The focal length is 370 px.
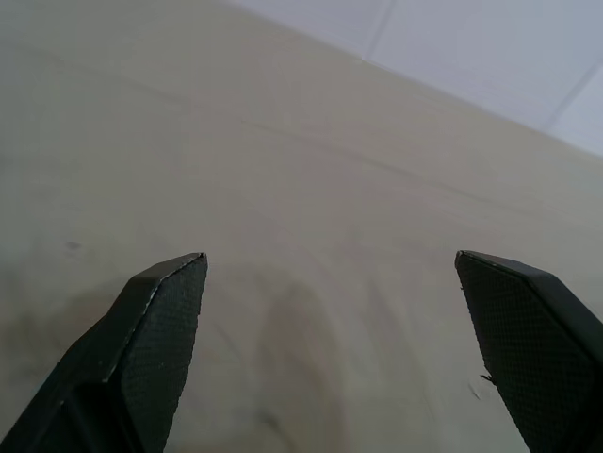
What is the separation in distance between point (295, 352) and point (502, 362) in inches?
2.63

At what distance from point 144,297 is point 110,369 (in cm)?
1.5

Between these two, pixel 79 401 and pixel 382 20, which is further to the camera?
pixel 382 20

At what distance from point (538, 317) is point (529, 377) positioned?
0.013 metres

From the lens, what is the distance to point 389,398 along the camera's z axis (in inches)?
4.97

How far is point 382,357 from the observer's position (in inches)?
5.43

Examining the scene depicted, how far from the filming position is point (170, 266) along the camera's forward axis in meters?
0.083

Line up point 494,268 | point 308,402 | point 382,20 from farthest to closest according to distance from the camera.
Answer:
1. point 382,20
2. point 308,402
3. point 494,268

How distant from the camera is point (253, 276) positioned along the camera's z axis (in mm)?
142

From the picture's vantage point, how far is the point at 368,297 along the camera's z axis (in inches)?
6.15

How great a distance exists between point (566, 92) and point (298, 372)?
82.3 centimetres

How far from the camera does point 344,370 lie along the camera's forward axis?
12.9cm

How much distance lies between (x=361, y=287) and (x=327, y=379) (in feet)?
0.151

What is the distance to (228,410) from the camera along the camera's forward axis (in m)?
0.105

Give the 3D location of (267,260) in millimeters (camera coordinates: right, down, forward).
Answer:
(-14, 13, 150)

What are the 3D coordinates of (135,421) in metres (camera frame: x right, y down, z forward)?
(-0.028, 0.033, 0.063)

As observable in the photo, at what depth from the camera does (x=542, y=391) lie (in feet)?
0.222

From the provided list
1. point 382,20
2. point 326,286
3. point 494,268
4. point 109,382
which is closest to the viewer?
point 109,382

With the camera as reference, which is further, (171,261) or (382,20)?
(382,20)

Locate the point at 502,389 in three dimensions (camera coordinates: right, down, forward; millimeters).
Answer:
(44, 35, 80)

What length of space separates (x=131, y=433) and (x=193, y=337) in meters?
0.034

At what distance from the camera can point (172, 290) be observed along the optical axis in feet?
0.262
